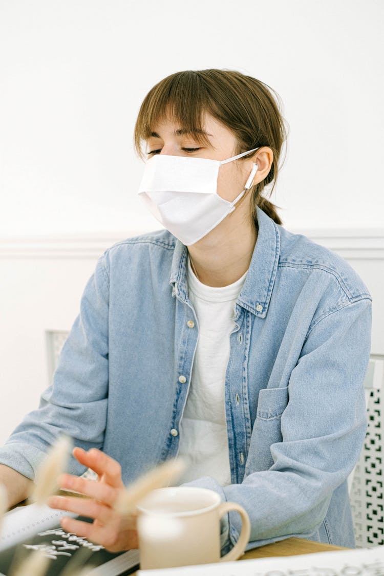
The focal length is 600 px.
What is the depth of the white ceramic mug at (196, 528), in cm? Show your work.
Opposite edges: (136, 526), (250, 526)
Real size ≈ 9.9 cm
Size in the image = 250 − 136 = 114 px
Distance = focal length × real size ÷ size in the image = 600 × 9.9 ÷ 114 = 52.1 cm
